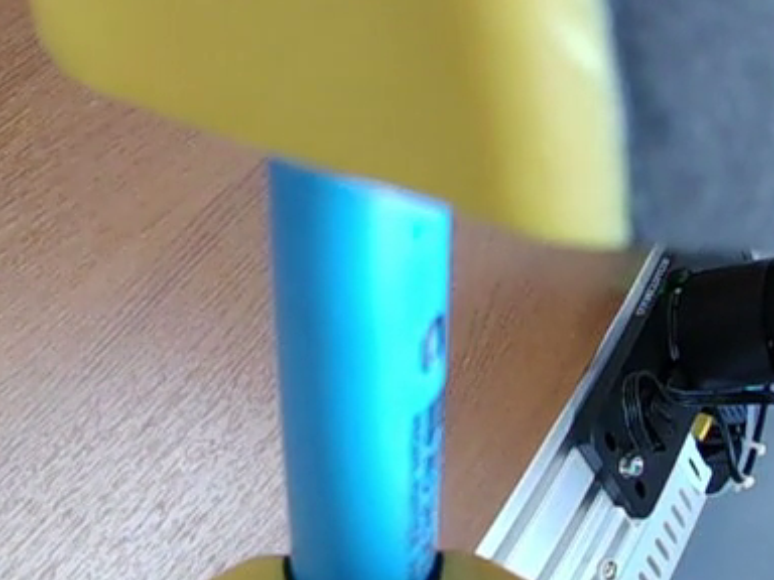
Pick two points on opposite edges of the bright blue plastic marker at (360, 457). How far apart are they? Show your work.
Physical size ≈ 1.3 cm
Edge pixels: (285, 457), (438, 457)
Size in pixels = 438 - 285 = 153 px
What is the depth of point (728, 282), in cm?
37.5
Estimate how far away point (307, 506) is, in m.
0.072
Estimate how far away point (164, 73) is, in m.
0.047
